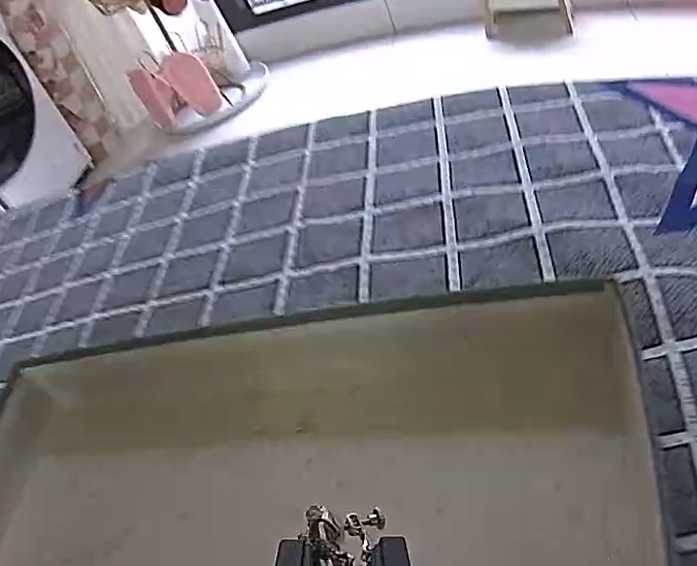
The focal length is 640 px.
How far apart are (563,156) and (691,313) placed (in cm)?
12.7

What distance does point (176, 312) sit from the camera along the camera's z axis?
13.27 inches

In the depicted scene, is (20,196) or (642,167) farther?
(20,196)

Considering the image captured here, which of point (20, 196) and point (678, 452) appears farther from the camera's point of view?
point (20, 196)

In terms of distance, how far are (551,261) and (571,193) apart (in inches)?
1.99

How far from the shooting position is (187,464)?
254 mm

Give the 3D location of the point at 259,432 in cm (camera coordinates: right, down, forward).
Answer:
(-3.7, 6.1, 25.4)

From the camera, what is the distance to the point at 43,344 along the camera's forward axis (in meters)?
0.363

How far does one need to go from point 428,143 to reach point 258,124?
1439 millimetres

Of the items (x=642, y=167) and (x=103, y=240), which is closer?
(x=642, y=167)

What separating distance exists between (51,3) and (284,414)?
186.4cm

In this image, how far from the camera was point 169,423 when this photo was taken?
27.4 centimetres

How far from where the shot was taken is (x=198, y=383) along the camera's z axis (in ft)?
0.894

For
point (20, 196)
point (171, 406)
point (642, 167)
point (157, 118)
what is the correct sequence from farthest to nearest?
point (157, 118) > point (20, 196) > point (642, 167) > point (171, 406)

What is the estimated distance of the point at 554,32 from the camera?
164.6 cm

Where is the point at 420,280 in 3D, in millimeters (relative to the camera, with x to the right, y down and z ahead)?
(33, -1, 293)

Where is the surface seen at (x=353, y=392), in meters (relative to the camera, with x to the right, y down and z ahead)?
(0.002, 0.044, 0.252)

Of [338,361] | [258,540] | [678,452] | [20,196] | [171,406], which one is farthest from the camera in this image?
[20,196]

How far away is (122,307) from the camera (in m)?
0.358

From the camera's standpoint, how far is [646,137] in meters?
0.321

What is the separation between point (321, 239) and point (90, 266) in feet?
0.572

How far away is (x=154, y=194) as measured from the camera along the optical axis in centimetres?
44.2

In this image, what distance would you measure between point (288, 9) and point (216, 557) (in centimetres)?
198.8
